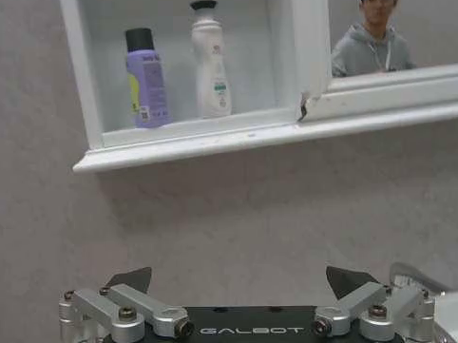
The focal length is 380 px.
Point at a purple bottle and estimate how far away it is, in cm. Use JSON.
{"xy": [145, 79], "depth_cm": 46.7}
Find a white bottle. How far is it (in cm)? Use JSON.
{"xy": [210, 62], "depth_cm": 48.1}
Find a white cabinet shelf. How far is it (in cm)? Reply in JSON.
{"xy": [190, 136], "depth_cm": 48.3}
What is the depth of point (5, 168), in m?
0.550
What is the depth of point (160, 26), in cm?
54.8
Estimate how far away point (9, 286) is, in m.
0.588
